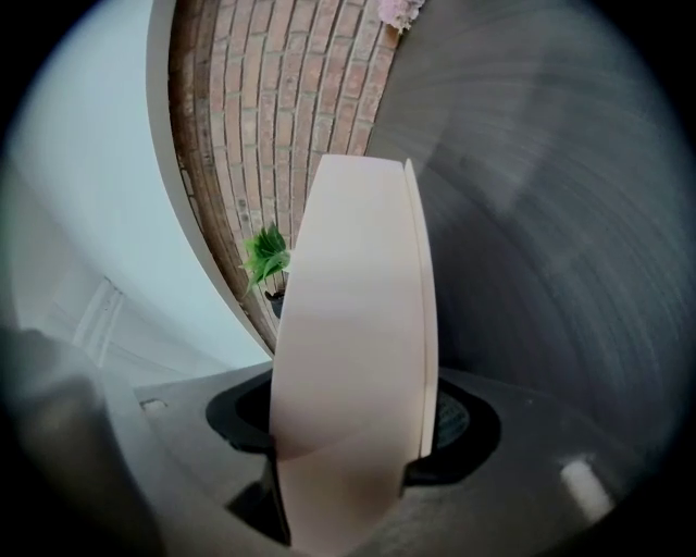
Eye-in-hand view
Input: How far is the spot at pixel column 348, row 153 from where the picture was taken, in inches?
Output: 18.7 in
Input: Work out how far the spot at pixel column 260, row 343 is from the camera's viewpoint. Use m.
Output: 1.710 m
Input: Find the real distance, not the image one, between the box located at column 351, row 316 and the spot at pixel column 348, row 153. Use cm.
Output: 59.6 cm
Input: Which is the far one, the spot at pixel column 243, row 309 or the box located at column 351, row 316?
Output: the spot at pixel column 243, row 309
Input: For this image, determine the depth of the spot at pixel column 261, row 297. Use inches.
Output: 45.2 in
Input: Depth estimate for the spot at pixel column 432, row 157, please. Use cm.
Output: 16.1 cm
